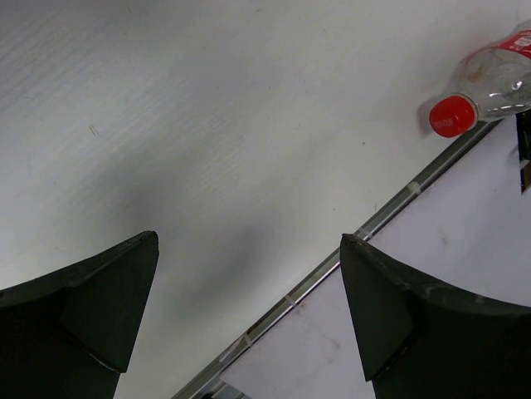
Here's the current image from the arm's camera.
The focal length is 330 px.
gripper pushed 10 inches where it points... still short of the red-capped bottle at (489,71)? Yes or no? no
Lateral offset, tool tip to the red-capped bottle at (489,71)? About 7.3 inches to the right.
